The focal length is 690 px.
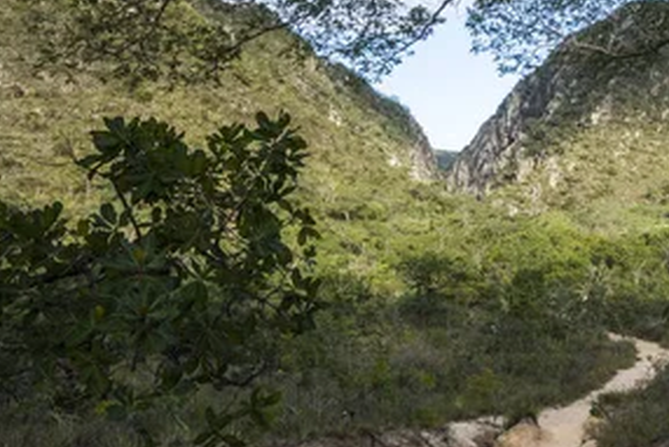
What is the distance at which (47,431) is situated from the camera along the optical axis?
30.0 feet

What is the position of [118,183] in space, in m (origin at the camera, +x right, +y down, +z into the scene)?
(-0.70, -0.14, 2.48)

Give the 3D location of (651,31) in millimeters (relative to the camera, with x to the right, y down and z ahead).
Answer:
(3399, -2057, 6814)

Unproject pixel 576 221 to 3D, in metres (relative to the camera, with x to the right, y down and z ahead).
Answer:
(16.51, -0.12, 44.90)

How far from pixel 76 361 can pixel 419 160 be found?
232 ft

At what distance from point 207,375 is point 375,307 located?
60.6ft

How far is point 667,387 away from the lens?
29.9ft

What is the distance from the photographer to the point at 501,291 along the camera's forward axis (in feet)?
74.4

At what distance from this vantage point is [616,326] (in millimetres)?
20194

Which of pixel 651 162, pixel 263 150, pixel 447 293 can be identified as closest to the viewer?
pixel 263 150

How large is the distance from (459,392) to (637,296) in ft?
46.5

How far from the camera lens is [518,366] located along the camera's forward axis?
1447 centimetres

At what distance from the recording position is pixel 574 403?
462 inches

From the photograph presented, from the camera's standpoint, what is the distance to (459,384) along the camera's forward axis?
12.5 meters

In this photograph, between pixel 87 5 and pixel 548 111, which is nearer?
pixel 87 5

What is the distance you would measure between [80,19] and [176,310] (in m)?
3.93

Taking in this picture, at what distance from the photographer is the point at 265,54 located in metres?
51.0

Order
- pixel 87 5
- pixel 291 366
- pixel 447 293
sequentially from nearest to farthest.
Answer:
pixel 87 5
pixel 291 366
pixel 447 293

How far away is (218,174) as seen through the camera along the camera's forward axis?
2.60m

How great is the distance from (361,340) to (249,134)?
1415 centimetres

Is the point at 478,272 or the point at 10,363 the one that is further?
the point at 478,272

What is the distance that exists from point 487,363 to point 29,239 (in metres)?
13.0

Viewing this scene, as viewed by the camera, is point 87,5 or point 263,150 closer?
point 263,150
